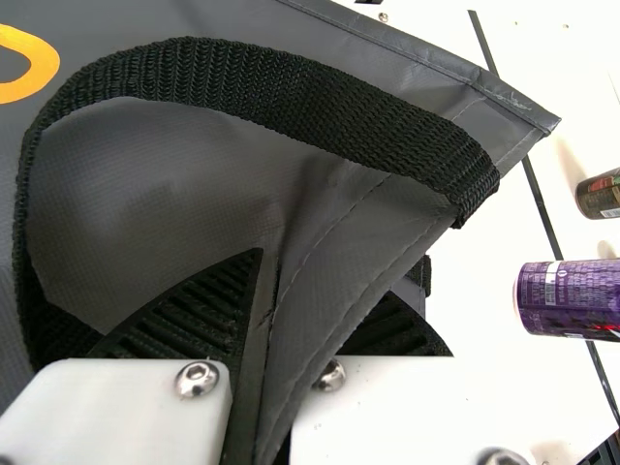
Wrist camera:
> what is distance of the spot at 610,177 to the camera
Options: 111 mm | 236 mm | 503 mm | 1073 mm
503 mm
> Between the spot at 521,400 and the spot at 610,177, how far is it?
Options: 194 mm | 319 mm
319 mm
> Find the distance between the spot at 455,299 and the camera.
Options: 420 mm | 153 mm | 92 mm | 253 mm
420 mm
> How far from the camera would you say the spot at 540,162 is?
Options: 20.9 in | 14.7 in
20.9 in
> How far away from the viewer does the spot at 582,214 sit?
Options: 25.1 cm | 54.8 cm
54.8 cm
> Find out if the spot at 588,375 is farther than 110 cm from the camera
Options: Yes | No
No
